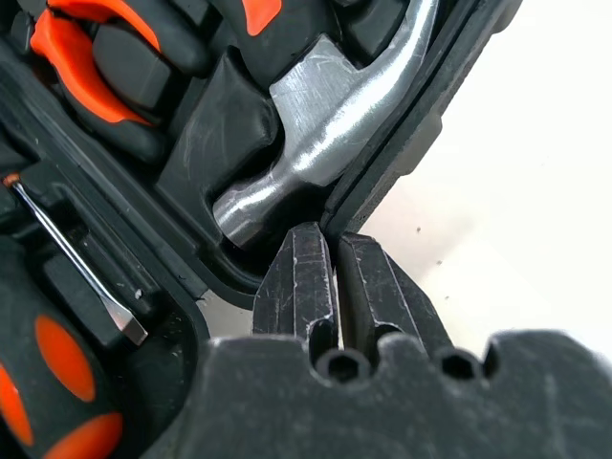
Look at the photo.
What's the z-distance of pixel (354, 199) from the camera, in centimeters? approx. 10 centimeters
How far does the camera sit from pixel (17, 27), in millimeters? approx. 161 millimeters
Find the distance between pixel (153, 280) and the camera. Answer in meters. approx. 0.14 meters
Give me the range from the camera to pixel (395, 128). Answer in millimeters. approx. 97 millimeters
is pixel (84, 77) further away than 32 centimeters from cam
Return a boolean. false
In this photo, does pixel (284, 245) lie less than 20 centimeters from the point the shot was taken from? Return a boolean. true
